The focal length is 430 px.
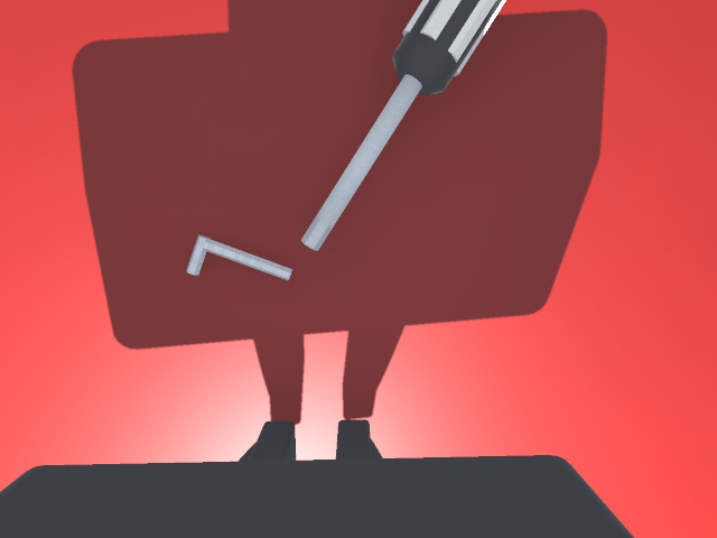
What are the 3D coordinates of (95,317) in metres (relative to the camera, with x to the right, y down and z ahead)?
(-0.094, 0.018, 0.154)

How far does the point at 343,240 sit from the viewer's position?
0.16 m

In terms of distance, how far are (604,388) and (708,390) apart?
0.04m

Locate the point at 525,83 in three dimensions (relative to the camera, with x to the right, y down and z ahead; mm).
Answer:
(59, -66, 152)

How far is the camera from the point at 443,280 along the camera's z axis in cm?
16.1

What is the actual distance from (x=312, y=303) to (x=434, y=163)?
2.66 inches

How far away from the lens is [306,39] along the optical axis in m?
0.14

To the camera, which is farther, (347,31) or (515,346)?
(515,346)

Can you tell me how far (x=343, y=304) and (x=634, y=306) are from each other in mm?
114

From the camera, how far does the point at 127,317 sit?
0.15 metres

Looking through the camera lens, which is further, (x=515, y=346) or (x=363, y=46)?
(x=515, y=346)

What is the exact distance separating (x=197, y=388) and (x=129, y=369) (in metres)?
0.03

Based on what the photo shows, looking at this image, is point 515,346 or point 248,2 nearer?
point 248,2

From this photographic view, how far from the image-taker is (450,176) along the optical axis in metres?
0.15

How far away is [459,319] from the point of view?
16.3 centimetres

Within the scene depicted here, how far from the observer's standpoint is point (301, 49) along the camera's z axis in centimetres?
14.5

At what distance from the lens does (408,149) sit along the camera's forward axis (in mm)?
152
